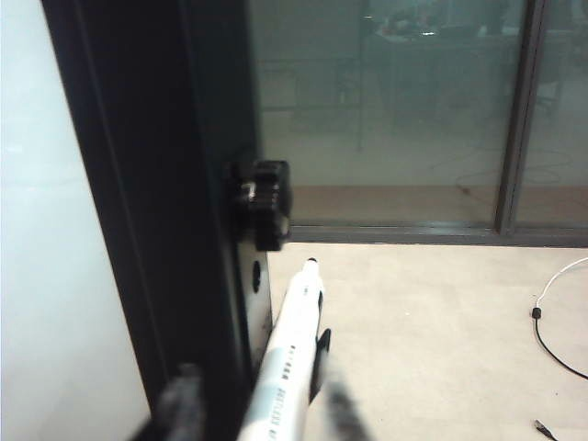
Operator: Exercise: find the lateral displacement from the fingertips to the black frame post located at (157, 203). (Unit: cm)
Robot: left 2.0 cm
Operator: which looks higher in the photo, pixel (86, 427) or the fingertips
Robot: the fingertips
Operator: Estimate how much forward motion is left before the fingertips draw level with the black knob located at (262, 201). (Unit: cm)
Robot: 2.0 cm
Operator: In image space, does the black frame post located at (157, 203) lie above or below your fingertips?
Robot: above
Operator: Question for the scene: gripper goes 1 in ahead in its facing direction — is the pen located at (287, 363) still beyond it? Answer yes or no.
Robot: no
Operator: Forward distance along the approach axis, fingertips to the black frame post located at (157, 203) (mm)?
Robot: 12 mm
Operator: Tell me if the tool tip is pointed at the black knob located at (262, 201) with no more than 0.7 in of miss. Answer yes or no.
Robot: no
